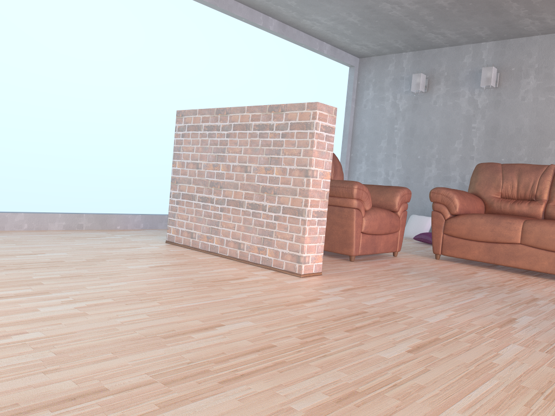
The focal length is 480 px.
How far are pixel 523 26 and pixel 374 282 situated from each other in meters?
3.85

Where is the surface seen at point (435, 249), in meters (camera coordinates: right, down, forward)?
(1.42, 0.38, 4.32)

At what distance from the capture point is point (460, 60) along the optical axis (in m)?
5.98

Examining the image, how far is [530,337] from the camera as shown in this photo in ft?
6.67

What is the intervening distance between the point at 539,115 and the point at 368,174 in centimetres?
226

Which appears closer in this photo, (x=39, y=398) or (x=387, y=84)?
(x=39, y=398)

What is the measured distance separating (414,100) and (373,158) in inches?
37.7

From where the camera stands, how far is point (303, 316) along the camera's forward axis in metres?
2.05

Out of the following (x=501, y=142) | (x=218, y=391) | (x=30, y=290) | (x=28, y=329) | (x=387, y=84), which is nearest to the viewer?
(x=218, y=391)

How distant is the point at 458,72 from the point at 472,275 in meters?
3.34

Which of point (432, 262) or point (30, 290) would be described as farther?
point (432, 262)

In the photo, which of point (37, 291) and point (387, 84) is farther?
point (387, 84)

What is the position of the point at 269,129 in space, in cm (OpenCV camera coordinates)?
(-5, -51, 311)

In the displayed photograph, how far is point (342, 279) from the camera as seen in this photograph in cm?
297

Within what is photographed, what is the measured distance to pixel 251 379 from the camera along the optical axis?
1341mm

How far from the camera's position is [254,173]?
10.5 feet

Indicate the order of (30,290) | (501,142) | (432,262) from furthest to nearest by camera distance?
(501,142)
(432,262)
(30,290)

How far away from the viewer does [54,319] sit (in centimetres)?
171

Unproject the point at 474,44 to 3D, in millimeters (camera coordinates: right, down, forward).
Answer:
(2404, -1994, 5865)

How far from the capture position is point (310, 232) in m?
2.92

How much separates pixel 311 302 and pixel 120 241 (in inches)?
77.9

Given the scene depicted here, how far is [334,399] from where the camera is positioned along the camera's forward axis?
49.8 inches

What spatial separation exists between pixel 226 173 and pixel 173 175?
0.62m
